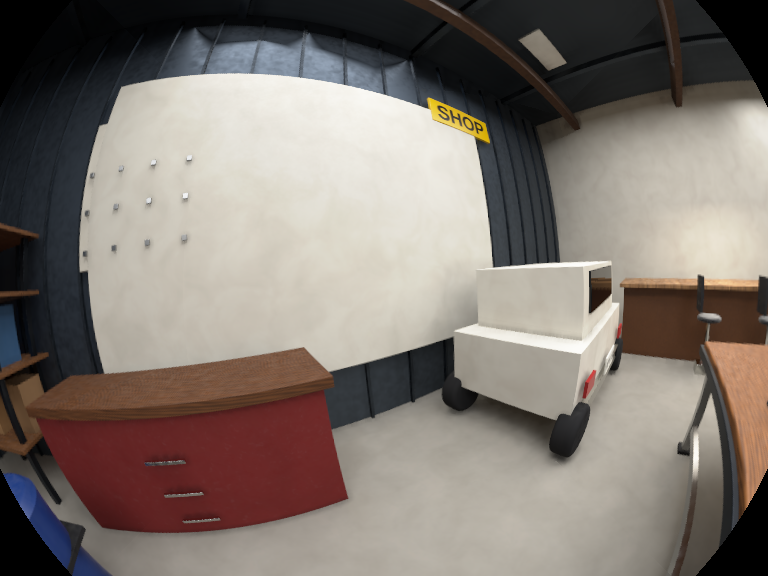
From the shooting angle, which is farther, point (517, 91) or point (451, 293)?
point (517, 91)

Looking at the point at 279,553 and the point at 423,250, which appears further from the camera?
the point at 423,250

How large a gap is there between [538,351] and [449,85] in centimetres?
354.4

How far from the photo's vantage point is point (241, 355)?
1.580 meters

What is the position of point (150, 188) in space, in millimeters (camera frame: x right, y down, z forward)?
(-1654, -705, 1174)

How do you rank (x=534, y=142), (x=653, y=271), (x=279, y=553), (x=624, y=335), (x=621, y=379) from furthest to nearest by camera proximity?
(x=534, y=142)
(x=653, y=271)
(x=624, y=335)
(x=621, y=379)
(x=279, y=553)

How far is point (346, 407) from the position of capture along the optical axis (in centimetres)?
208.7

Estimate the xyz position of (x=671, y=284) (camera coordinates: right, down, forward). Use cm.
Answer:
(349.6, -4.3, 167.5)

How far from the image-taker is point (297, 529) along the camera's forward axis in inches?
35.91

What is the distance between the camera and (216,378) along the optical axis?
1077mm

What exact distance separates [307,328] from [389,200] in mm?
1291

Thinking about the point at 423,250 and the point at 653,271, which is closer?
the point at 423,250

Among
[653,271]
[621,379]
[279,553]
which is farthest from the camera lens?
[653,271]

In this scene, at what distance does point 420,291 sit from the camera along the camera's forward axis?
7.777 feet

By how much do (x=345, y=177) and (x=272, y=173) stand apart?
23.68 inches

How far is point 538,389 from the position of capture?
1.407 metres

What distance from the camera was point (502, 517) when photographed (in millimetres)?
885

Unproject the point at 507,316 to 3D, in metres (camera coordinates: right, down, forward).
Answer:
(0.991, 0.229, 1.882)

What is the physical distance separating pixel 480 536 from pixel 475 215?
2962 millimetres

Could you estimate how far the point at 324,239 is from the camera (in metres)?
1.892

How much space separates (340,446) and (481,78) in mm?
5130

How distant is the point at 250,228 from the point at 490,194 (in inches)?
114.95

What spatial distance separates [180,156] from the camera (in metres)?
1.270
